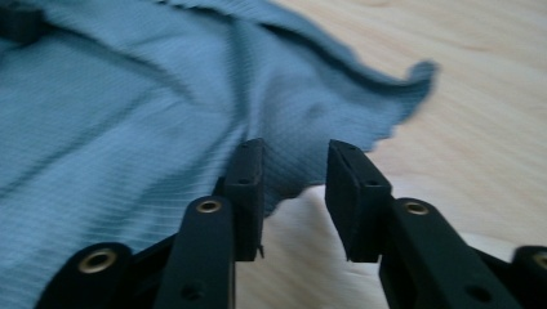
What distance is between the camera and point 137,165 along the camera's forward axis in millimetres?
122

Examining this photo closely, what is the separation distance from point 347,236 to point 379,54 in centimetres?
12.3

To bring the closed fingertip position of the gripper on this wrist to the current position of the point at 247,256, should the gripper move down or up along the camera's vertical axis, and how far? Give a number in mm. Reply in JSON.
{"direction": "down", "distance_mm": 21}

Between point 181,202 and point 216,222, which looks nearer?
point 216,222

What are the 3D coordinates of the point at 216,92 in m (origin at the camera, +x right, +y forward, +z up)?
(-0.028, 0.136, 0.030)

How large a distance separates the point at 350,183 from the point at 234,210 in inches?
1.27

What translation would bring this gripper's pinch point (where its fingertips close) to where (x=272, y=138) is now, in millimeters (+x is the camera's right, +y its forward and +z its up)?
(-9, 1, 13)

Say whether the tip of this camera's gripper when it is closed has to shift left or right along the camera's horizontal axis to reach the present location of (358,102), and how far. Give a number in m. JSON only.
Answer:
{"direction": "right", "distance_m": 0.031}

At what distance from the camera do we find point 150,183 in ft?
0.345

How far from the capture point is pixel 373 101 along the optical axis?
13.2cm

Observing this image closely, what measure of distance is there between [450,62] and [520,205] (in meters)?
0.084

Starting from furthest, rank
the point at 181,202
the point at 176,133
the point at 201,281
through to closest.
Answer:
the point at 176,133
the point at 181,202
the point at 201,281

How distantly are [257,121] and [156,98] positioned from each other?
6.2cm

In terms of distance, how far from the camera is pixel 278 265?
10.8 cm

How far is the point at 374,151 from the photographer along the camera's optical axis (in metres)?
0.126

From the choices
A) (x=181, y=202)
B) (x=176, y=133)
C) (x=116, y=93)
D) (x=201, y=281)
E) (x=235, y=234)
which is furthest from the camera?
(x=116, y=93)

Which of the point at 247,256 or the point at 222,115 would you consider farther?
the point at 222,115

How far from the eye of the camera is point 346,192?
79mm

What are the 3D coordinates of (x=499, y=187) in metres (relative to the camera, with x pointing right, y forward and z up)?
(0.101, 0.124, -0.015)

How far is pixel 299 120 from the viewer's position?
12.0 cm

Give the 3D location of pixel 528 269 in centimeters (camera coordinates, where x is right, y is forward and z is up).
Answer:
(4.9, 5.3, -2.2)

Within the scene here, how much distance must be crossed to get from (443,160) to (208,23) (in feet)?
0.485

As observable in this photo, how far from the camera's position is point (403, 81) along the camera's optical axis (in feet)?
0.455

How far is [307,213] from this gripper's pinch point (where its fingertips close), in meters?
0.020

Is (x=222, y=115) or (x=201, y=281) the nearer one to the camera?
(x=201, y=281)

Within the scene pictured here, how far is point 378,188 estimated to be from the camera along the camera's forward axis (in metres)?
0.070
